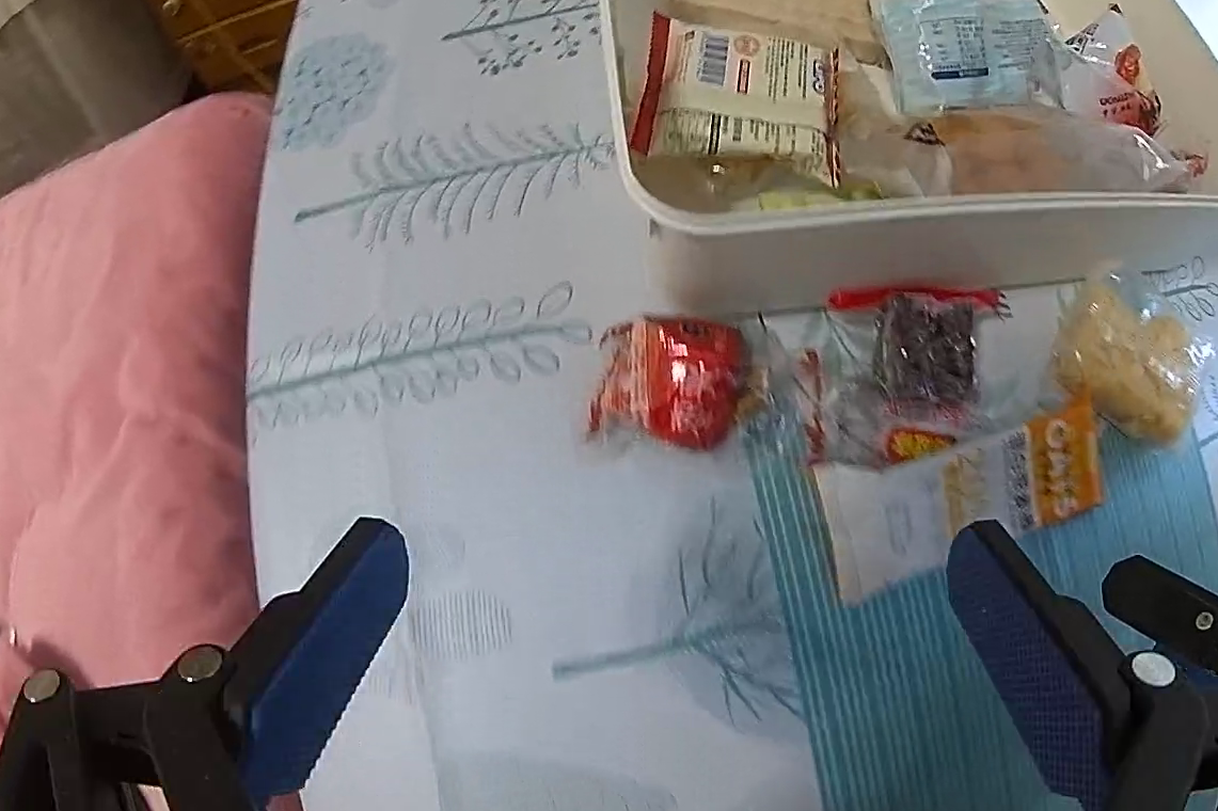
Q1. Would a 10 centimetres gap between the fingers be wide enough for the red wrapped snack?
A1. yep

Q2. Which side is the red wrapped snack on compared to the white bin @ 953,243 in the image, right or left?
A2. left

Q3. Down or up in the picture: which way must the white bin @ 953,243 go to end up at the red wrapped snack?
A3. down

